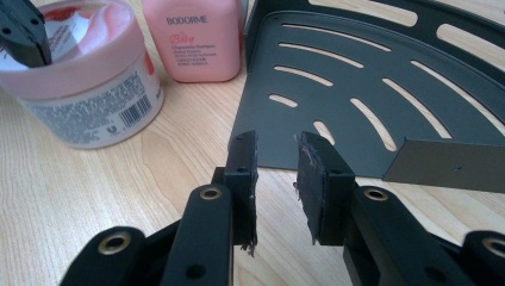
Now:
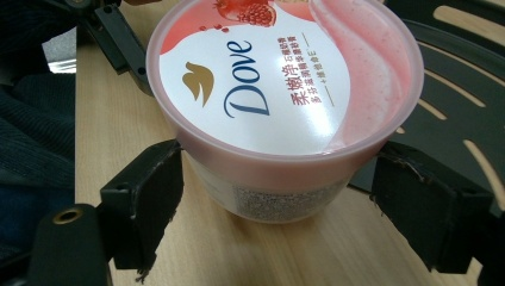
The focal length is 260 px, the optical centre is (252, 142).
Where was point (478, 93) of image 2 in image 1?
[356, 57]
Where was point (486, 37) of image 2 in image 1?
[355, 11]
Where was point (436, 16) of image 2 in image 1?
[312, 2]
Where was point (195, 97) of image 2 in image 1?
out of view
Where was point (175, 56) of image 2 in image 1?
out of view
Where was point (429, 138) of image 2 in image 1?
[320, 104]
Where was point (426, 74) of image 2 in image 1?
[312, 51]
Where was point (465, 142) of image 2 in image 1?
[351, 99]
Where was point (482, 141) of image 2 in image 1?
[365, 95]
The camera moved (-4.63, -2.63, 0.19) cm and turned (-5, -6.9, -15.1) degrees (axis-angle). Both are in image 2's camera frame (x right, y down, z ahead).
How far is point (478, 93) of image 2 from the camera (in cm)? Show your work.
Same point in image 1: (356, 57)
Lens distortion: small
Corrected for the turn = (356, 57) rotated by (5, 6.9, 15.1) degrees = (422, 63)
Parallax in x = 422 - 478 = -56 px
Pixels from centre = 422 - 252 = 170 px
Depth = (focal length × move right - pixels from centre × move ahead) / parallax = (260 × (-4.63) - 170 × 0.19) / (-56) = (-1203.8 - 32.3) / (-56) = -1236.1 / (-56) = 22.1 cm
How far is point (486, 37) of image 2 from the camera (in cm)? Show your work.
Same point in image 1: (355, 11)
Lens distortion: small
Corrected for the turn = (355, 11) rotated by (5, 6.9, 15.1) degrees = (437, 11)
Parallax in x = 437 - 486 = -49 px
Pixels from centre = 437 - 252 = 185 px
Depth = (focal length × move right - pixels from centre × move ahead) / parallax = (260 × (-4.63) - 185 × 0.19) / (-49) = (-1203.8 - 35.15) / (-49) = -1238.95 / (-49) = 25.3 cm
